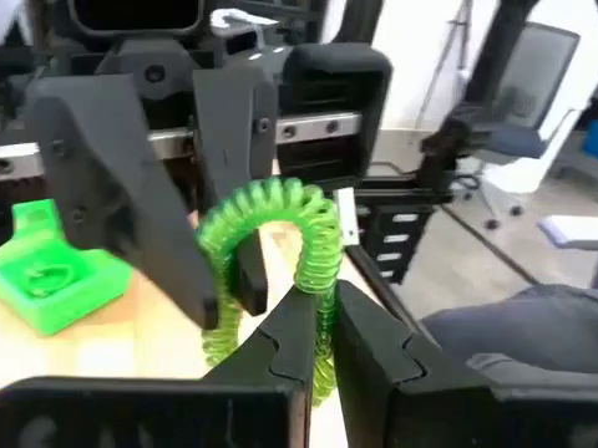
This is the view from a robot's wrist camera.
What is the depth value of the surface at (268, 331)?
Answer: approx. 73 mm
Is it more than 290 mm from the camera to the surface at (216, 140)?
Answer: no
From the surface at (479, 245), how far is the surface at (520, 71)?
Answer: approx. 915 mm
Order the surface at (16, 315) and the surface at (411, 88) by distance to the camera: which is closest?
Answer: the surface at (16, 315)
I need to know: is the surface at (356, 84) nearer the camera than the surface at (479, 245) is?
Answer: yes
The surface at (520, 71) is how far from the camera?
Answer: approx. 2120 mm
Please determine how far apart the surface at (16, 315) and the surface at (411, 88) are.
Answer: approx. 3173 mm
